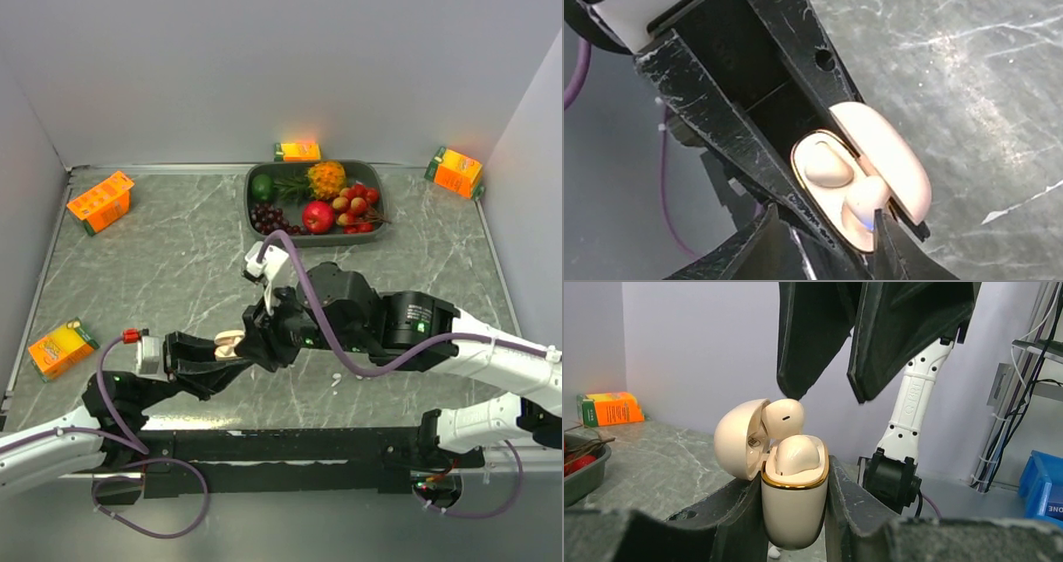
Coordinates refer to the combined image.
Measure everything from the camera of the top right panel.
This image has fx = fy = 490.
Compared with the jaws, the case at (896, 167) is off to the right.
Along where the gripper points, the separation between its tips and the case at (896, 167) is 2.5 cm.
